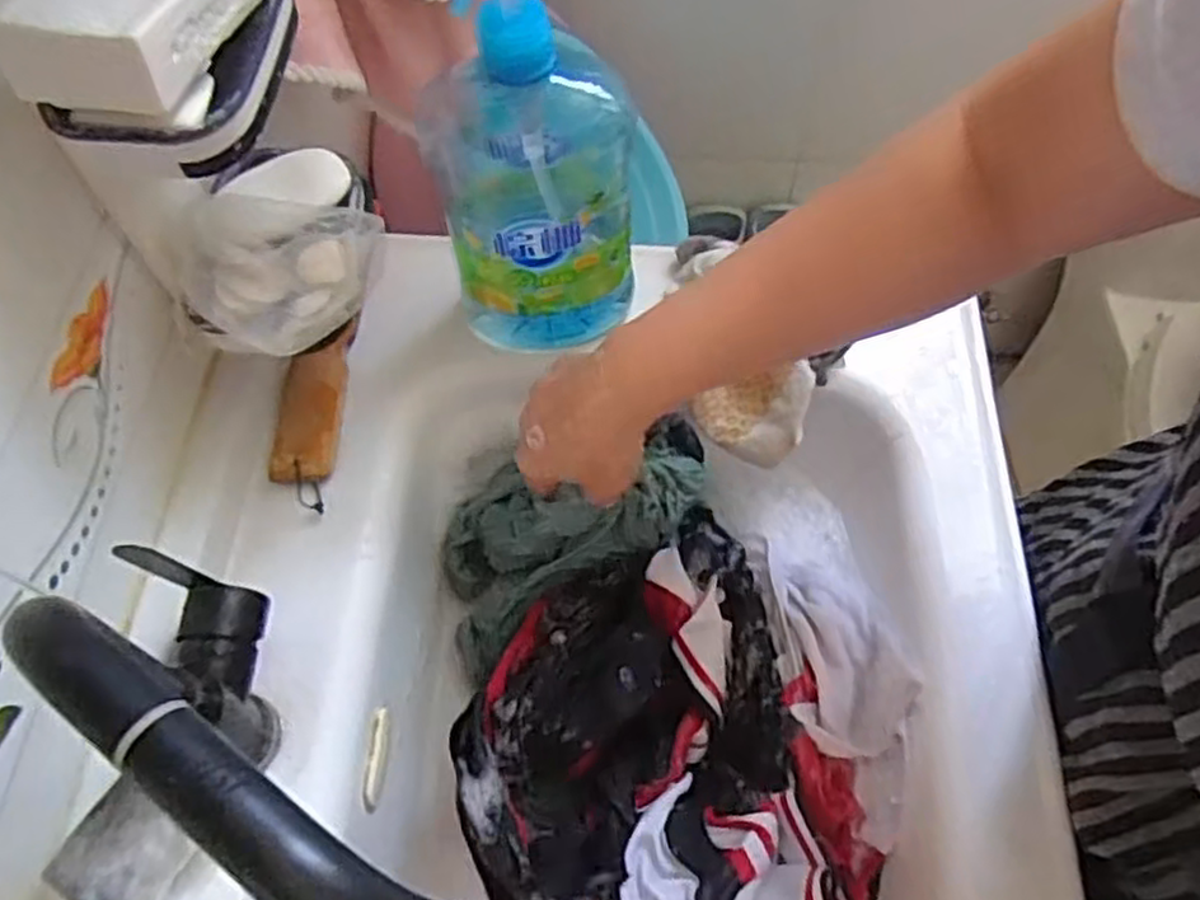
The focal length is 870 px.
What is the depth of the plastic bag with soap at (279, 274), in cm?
47.6
